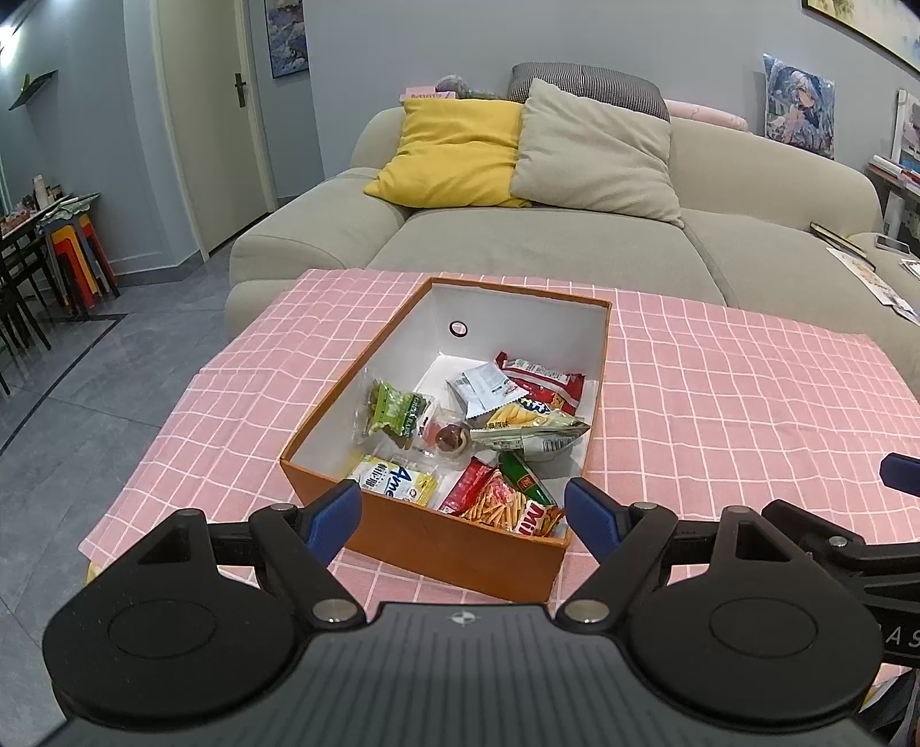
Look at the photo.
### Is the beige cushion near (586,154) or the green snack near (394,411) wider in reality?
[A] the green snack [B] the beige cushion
[B] the beige cushion

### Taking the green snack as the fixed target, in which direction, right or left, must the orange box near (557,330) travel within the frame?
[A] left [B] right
[A] left

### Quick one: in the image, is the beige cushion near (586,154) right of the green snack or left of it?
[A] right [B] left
[A] right

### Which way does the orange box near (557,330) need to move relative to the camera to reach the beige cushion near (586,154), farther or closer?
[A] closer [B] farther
[B] farther

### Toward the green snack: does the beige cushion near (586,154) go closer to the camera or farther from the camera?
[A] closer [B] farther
[A] closer

